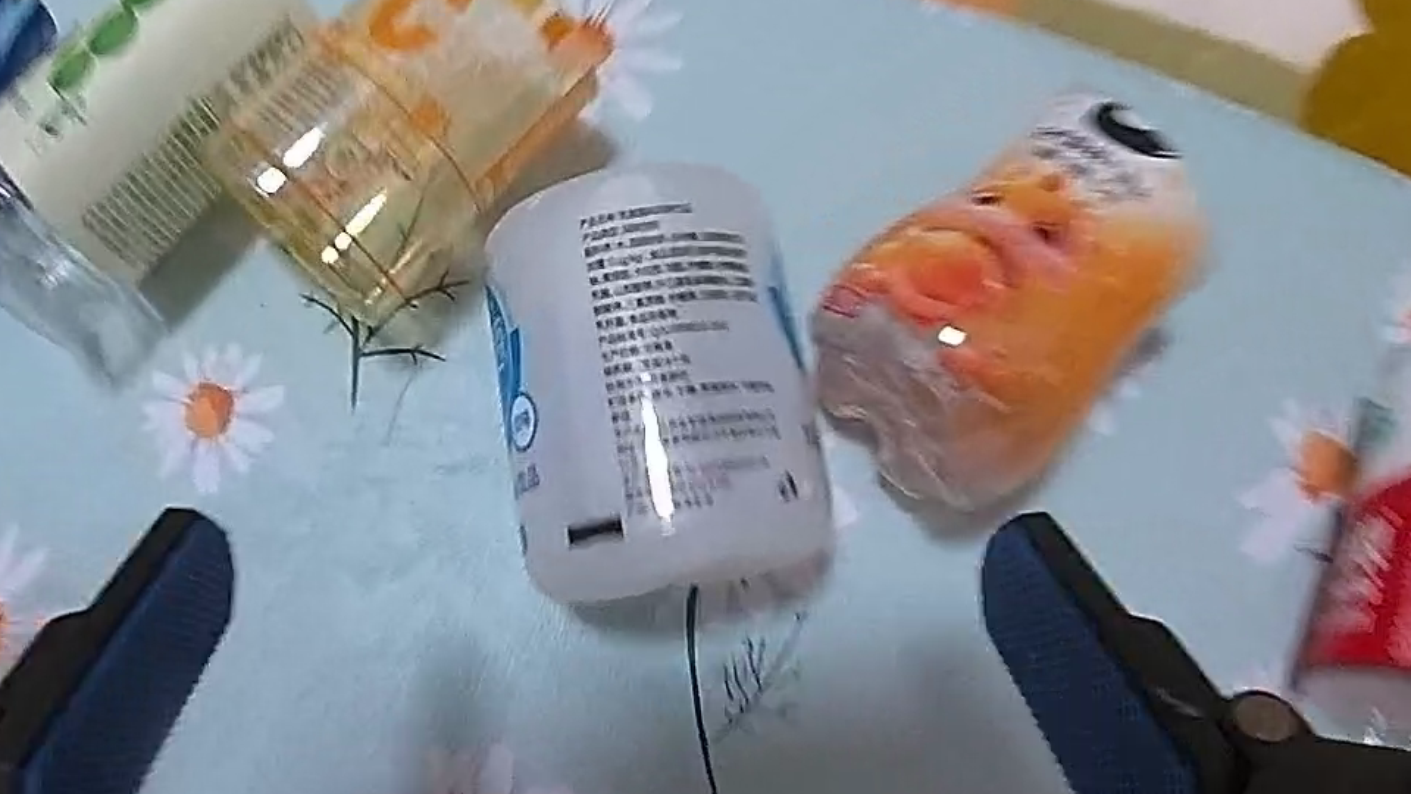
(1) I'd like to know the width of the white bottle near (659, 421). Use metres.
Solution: ~0.057 m
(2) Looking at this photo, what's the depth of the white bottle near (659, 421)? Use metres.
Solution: ~0.153 m
